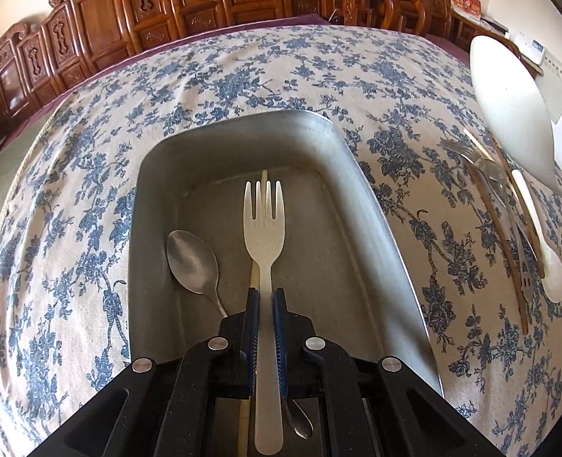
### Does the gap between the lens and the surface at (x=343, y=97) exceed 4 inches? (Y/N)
Y

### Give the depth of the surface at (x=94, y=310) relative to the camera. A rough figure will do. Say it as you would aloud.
Five inches

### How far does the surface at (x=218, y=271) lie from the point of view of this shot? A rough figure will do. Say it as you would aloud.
Six inches

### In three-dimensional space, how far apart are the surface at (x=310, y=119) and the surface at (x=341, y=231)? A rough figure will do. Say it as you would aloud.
Three inches

